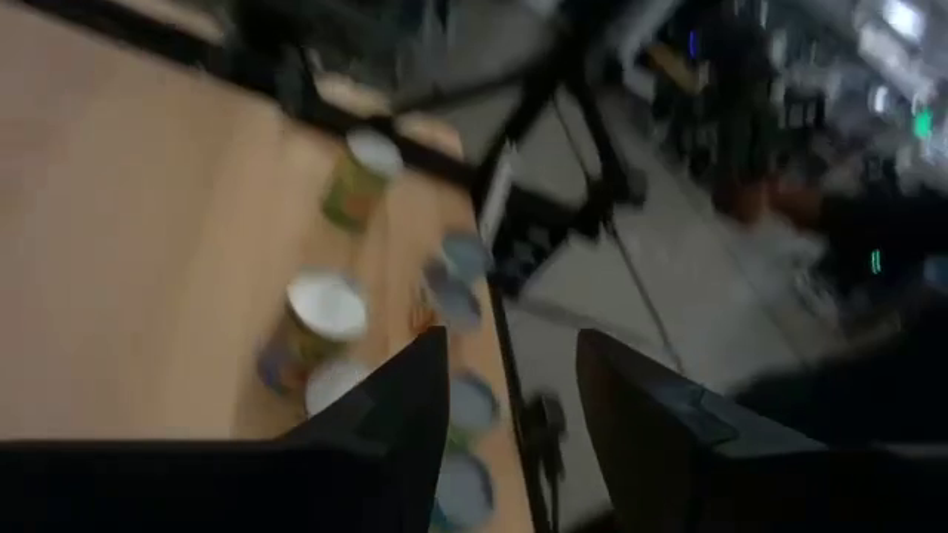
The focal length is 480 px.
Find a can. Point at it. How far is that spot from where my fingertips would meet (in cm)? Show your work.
Where the fingertips would meet: at (521, 354), depth ~ 11.0 cm
Can: at (371, 165), depth ~ 53.0 cm
Forward = object depth - fingertip depth = 53.0 - 11.0 = 42.0 cm
Right of the fingertips ~ -12.8 cm
Down from the fingertips ~ -13.6 cm
Total distance = sqrt(forward**2 + right**2 + down**2) = sqrt(42.0**2 + (-12.8)**2 + (-13.6)**2) = 46.0 cm
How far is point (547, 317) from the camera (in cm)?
199.3
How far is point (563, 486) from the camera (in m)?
0.473
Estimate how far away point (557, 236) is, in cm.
89.2
